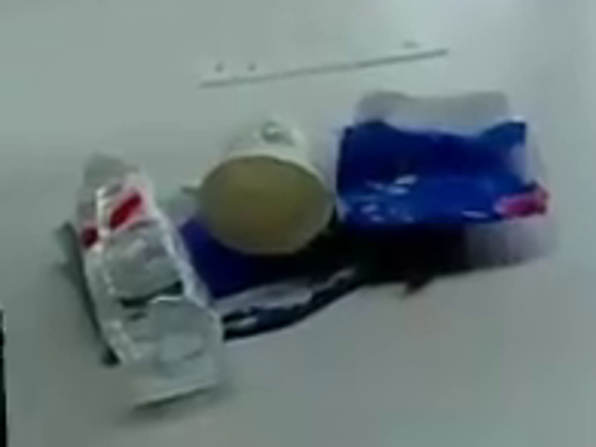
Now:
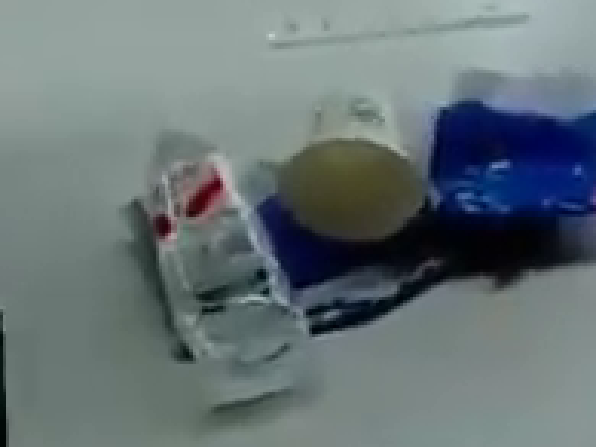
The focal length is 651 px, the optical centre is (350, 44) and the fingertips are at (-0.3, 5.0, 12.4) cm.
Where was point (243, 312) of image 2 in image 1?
[162, 313]
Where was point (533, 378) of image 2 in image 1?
[443, 373]
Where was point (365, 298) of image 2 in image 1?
[279, 306]
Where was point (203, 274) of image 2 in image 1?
[126, 281]
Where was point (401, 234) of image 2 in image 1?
[312, 246]
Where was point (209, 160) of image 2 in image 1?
[130, 179]
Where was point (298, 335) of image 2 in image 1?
[214, 336]
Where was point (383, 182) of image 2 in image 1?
[293, 198]
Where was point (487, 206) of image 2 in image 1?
[393, 217]
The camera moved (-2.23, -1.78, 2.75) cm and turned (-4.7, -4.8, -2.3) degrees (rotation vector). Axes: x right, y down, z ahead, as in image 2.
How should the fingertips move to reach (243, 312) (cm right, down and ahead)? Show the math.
Match in image 1: (162, 313)
Lens distortion: too large to triangulate
Depth by eye ≈ 28.0 cm
Right of the camera ≈ -5.0 cm
Down from the camera ≈ 12.4 cm
From the fingertips = (right, down, depth) - fingertips = (-5.0, 12.4, 28.0) - (-0.3, 5.0, 12.4) = (-4.7, 7.4, 15.6) cm
Would the fingertips close on that exact spot? no
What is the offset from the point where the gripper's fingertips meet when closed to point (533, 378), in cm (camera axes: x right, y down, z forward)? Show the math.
Match in image 1: (443, 373)
Lens distortion: too large to triangulate
Depth by eye ≈ 27.5 cm
Right of the camera ≈ 8.8 cm
Down from the camera ≈ 16.0 cm
From the fingertips = (right, down, depth) - fingertips = (8.8, 16.0, 27.5) - (-0.3, 5.0, 12.4) = (9.1, 11.0, 15.1) cm
Would the fingertips close on that exact spot? no
